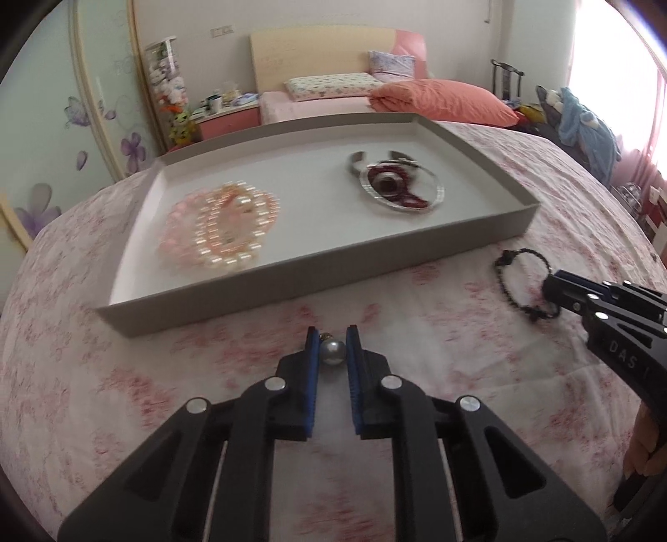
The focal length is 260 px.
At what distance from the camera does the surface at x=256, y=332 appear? approximately 13.1 centimeters
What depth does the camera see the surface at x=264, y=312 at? approximately 13.8 centimeters
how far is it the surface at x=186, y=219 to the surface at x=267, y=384 approximately 17.4 centimeters
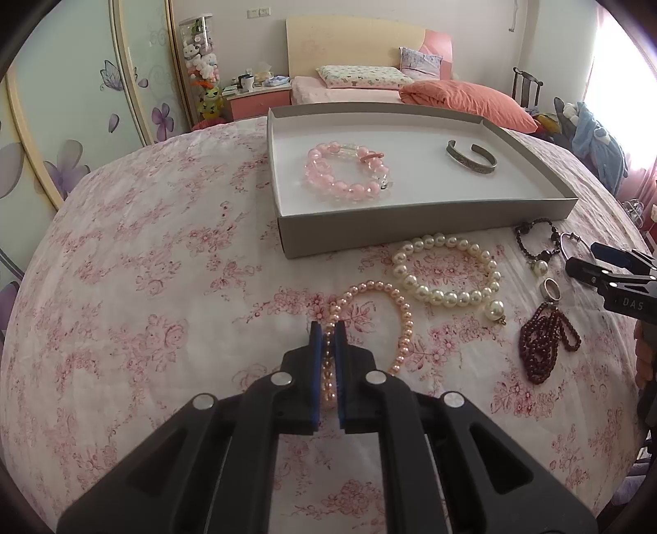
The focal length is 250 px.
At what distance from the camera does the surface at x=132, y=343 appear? approximately 11.8 centimeters
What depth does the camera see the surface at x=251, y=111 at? approximately 150.6 centimeters
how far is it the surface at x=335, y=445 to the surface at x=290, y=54 approximately 217.0 centimeters
